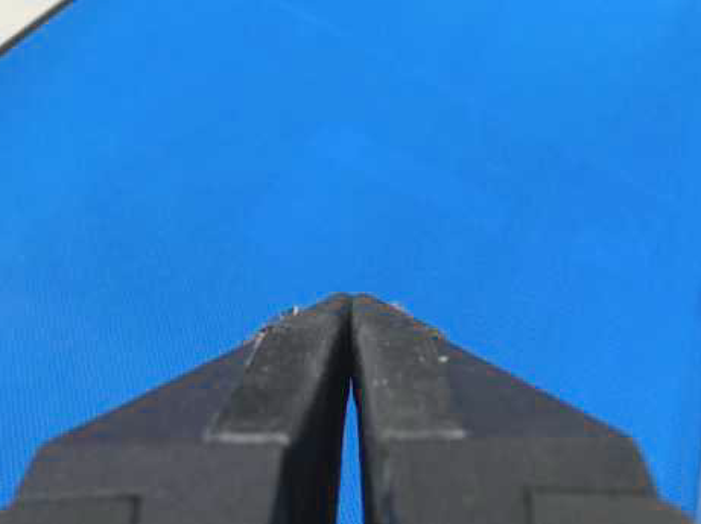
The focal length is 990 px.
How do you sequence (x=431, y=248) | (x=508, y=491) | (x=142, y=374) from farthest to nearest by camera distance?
(x=431, y=248) > (x=142, y=374) > (x=508, y=491)

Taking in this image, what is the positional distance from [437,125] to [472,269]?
7.3cm

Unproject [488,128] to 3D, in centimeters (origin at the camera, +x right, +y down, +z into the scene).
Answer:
(5.2, -5.0, 37.2)

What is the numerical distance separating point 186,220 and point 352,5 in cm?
14.8

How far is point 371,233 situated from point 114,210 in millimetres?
82

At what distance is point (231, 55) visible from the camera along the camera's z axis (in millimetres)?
375

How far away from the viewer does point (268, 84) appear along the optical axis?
0.367 meters

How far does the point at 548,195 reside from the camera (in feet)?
1.151

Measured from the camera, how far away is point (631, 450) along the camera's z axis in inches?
3.60

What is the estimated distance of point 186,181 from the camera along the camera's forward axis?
0.324 m

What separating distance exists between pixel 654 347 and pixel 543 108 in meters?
0.118

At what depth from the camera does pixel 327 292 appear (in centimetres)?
30.1

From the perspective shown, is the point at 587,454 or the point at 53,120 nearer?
the point at 587,454

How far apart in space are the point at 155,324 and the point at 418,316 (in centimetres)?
7.9

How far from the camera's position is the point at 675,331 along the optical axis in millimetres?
316

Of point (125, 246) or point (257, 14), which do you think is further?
point (257, 14)

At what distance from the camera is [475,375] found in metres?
0.114

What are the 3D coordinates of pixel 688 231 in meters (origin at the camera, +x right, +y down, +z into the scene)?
(0.120, -0.011, 0.352)

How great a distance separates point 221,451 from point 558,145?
300mm

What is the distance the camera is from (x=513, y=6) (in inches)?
17.14

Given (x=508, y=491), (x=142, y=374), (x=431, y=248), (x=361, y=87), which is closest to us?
(x=508, y=491)

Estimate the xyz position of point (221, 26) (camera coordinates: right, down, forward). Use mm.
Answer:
(-50, -92, 387)

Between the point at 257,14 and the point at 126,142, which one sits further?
the point at 257,14
